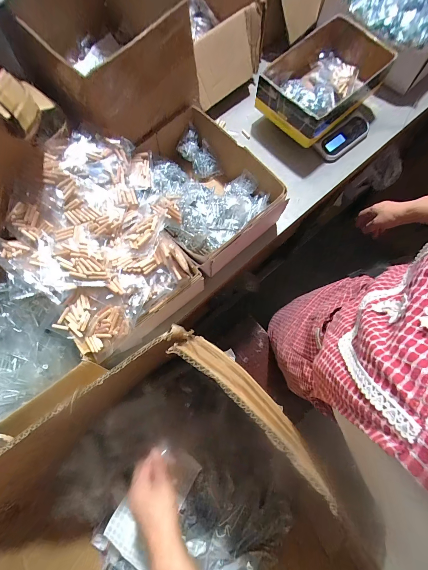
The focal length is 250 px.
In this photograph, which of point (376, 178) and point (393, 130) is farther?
point (376, 178)

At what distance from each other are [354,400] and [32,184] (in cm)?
53.4

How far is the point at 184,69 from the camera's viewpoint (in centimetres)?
54.5

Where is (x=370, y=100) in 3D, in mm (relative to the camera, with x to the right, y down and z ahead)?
(379, -447, 663)

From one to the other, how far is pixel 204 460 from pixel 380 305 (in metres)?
0.564

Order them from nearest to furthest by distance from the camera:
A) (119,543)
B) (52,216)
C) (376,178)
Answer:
(52,216)
(119,543)
(376,178)

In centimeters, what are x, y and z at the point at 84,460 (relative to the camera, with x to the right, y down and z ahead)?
(-30.4, 41.3, 56.2)

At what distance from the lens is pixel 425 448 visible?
165mm

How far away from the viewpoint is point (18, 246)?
40.7 cm

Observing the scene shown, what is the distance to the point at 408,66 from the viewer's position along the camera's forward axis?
61.6 centimetres

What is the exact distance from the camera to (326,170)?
2.082 ft

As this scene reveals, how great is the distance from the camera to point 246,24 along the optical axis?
641 millimetres

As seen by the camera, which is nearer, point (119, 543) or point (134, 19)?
point (119, 543)

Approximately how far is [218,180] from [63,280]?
41.1 centimetres

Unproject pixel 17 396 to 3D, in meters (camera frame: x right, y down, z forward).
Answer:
(-0.316, 0.180, 0.386)

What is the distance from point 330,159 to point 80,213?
574 mm

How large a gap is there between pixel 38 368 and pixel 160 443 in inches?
14.53

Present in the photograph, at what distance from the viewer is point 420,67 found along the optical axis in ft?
2.049

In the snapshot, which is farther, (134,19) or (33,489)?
(134,19)

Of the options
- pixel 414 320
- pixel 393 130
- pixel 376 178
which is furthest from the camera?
pixel 376 178

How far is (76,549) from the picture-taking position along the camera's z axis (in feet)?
1.610

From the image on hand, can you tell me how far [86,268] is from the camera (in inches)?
15.63

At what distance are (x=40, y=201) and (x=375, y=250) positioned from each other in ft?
4.215
